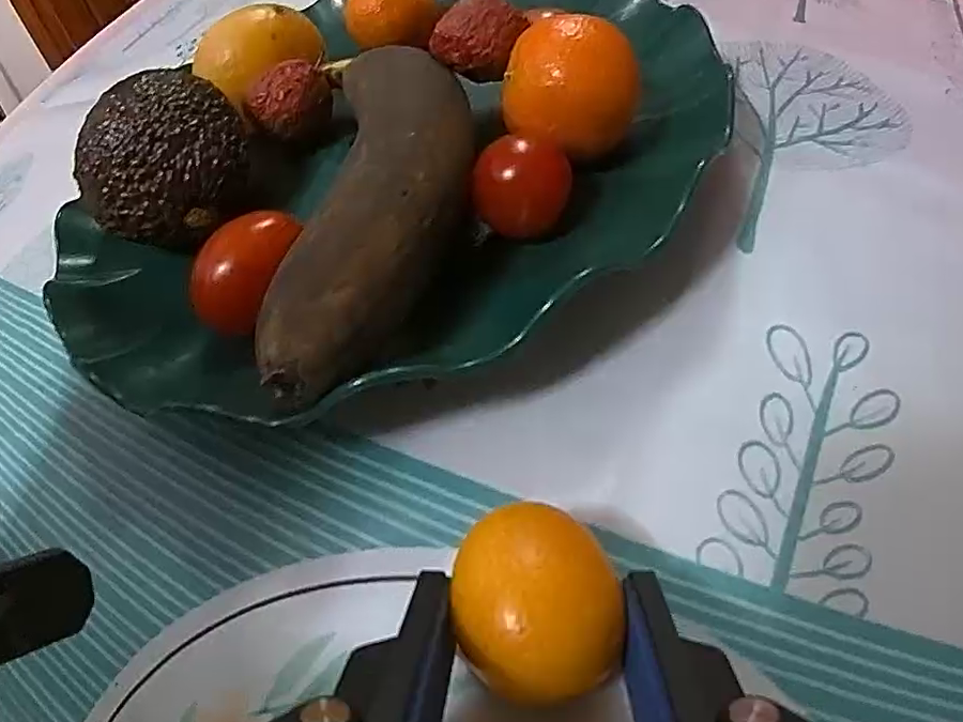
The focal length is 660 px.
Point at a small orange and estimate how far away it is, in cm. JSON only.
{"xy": [536, 601], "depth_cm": 10.4}
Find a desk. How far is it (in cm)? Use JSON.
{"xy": [908, 241], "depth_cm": 16.3}
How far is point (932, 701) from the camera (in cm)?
10.6
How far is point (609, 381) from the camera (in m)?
0.153
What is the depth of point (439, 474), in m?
0.148
